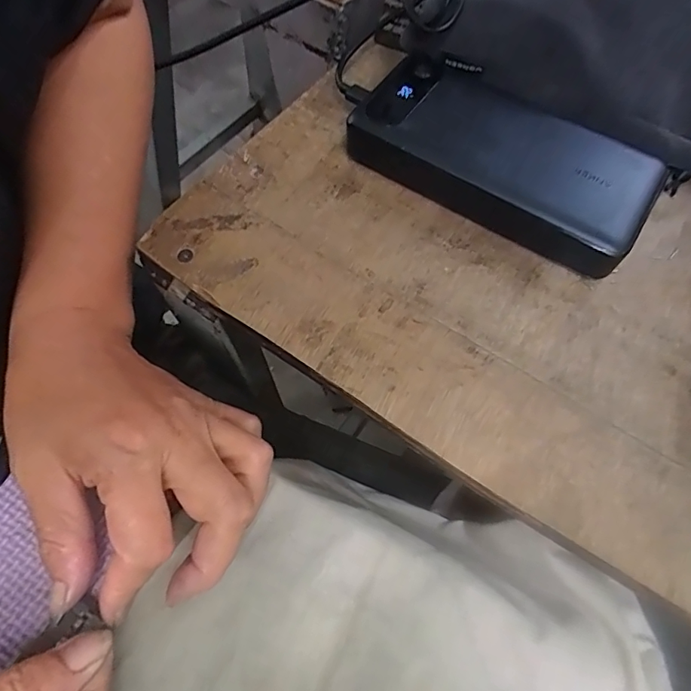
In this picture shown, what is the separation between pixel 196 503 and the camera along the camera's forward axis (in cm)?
18.4

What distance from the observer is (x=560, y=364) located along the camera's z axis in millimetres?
210

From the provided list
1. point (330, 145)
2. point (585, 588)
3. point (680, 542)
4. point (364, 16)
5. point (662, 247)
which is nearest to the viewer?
point (680, 542)

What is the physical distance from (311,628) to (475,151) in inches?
9.09

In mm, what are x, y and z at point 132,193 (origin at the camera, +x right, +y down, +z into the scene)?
(-115, -82, 257)

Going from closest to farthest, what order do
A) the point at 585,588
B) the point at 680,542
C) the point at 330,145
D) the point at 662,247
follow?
the point at 680,542 → the point at 585,588 → the point at 662,247 → the point at 330,145

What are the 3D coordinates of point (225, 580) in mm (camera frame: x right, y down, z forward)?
(-50, 99, 200)

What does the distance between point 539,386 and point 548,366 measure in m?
0.011

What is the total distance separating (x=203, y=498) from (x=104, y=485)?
3.5 centimetres

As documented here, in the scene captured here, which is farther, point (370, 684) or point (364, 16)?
point (364, 16)

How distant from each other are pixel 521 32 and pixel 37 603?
34.7 centimetres

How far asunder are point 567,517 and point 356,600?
0.306ft

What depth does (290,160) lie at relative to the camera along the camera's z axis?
26.6 cm

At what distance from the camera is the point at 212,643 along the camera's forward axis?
18.9 cm

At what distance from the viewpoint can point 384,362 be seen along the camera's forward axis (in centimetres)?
21.2

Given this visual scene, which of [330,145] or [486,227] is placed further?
[330,145]

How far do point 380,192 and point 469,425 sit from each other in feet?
0.444

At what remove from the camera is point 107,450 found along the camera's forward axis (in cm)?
17.1

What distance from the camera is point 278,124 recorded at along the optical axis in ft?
0.911

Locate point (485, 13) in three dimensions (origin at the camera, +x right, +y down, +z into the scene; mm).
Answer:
(74, -174, 242)

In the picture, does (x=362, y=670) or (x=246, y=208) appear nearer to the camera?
(x=362, y=670)

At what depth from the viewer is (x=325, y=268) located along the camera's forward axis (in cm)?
23.4

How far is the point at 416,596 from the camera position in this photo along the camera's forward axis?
198mm
